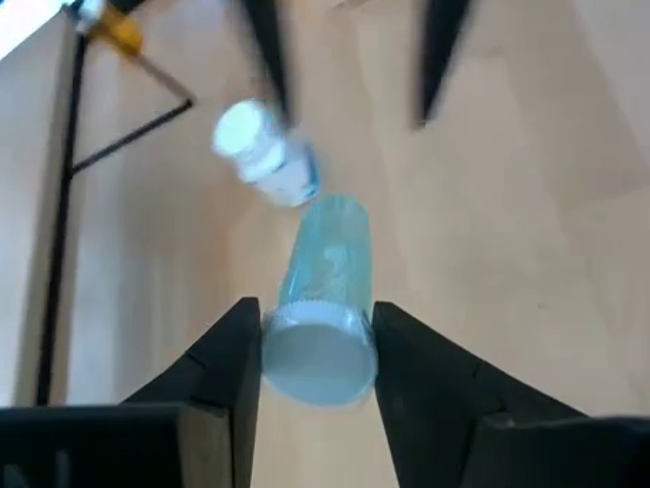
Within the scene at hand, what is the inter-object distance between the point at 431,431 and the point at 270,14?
11.5cm

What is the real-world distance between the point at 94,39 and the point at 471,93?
0.555 meters

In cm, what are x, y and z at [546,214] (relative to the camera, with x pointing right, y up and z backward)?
(12.8, 1.7, -28.0)

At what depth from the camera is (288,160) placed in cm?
31.8

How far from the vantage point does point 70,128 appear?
0.579 meters

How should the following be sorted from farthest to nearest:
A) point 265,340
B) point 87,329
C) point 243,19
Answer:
point 87,329 > point 243,19 > point 265,340

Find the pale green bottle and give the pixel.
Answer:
(323, 290)

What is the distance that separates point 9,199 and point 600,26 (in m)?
0.401

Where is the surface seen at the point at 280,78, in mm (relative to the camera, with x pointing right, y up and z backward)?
(-14, 50, -139)

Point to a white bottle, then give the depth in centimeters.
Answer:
(266, 155), 30.6 centimeters

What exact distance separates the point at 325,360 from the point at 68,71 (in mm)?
341

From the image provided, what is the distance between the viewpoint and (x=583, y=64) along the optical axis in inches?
11.66

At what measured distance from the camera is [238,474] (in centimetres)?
7.4

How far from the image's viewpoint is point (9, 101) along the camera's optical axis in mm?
347

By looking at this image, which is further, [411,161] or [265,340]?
[411,161]

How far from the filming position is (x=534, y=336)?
0.868 feet

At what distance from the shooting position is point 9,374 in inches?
9.46

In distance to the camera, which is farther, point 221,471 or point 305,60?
point 305,60

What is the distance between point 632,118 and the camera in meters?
0.275
